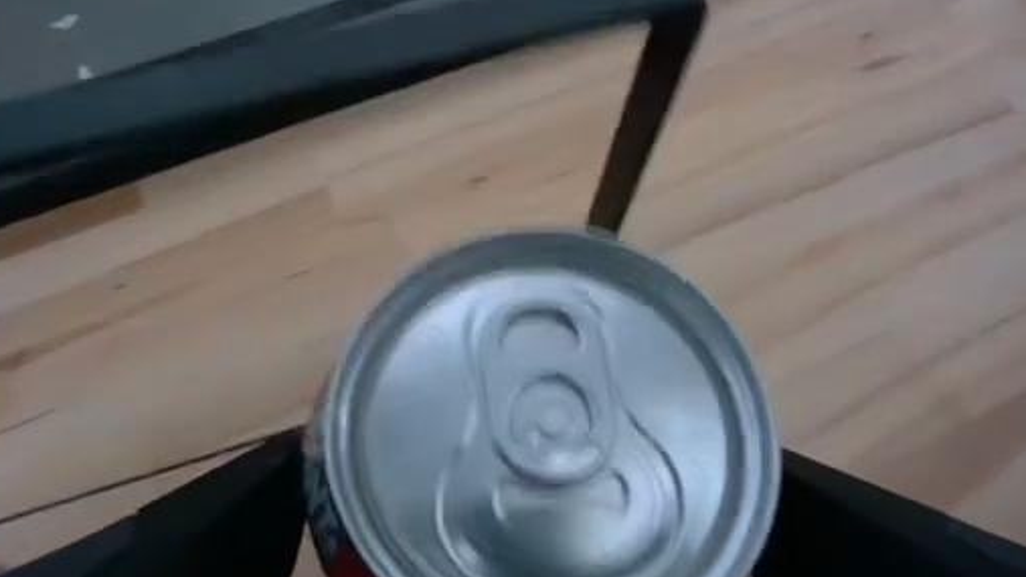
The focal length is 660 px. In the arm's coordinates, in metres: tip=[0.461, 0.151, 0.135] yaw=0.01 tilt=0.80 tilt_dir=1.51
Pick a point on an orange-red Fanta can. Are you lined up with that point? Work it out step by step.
Orange-red Fanta can: pixel (551, 438)
Where the gripper would land if lowered straight down: (525, 466)
Gap right in the image ≈ -0.002 m
Gap up in the image ≈ -0.006 m, after correcting for the viewing angle (in raw pixels, the point is above the landing spot)
Image right, in the arm's axes = (cos(yaw), sin(yaw)) = (cos(0.01), sin(0.01)) = (1.000, 0.010)
Image up, in the arm's axes = (-sin(yaw), cos(yaw)) = (-0.010, 1.000)
Move = gap right × image right + gap up × image up = -0.002 × (1.000, 0.010) + (-0.006) × (-0.010, 1.000) = (-0.002, -0.006) m
New position = tip + move = (0.461, 0.151) + (-0.002, -0.006) = (0.459, 0.145) m
Length of the move = √((-0.002)² + (-0.006)²) = 0.006 m
Lined up (within 0.02 m)? 0.006 < 0.02, so yes
